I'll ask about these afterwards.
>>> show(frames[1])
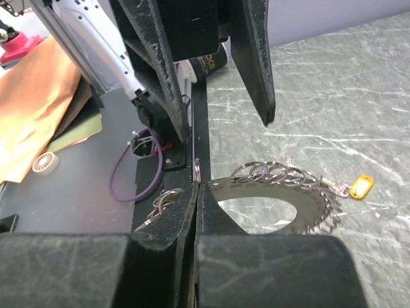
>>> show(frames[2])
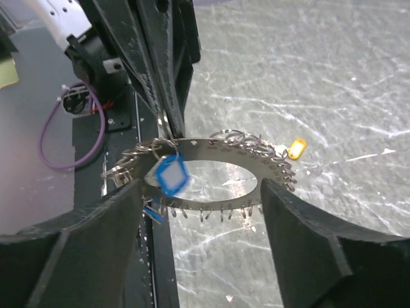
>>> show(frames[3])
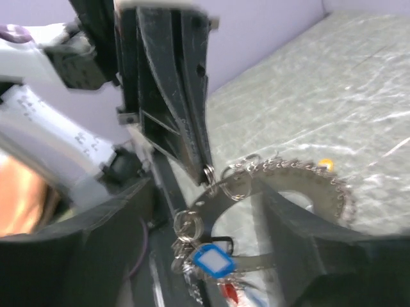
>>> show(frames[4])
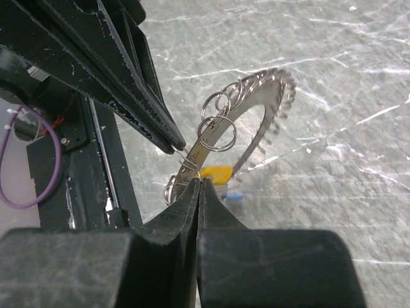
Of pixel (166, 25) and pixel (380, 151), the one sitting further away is pixel (166, 25).
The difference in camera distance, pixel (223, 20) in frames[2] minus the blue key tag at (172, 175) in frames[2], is 48.2 cm.
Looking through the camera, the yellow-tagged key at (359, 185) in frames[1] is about 41.4 cm away.
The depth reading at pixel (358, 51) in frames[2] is 58.2 cm.
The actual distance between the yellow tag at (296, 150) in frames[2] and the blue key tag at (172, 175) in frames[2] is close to 35.6 cm.
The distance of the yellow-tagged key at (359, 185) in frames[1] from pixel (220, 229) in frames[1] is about 41.4 cm.
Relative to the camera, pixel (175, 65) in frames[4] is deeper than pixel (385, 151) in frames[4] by 11.0 cm.
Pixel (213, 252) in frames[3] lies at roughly 18.4 cm from the camera.
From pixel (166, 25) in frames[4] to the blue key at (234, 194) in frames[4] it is 34.2 cm.
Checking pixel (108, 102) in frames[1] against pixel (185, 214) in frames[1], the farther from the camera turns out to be pixel (108, 102) in frames[1].
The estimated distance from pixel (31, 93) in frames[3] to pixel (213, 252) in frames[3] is 43.4 cm.
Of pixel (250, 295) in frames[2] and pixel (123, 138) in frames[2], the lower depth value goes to pixel (250, 295) in frames[2].
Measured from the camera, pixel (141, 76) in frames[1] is 16.9 cm away.
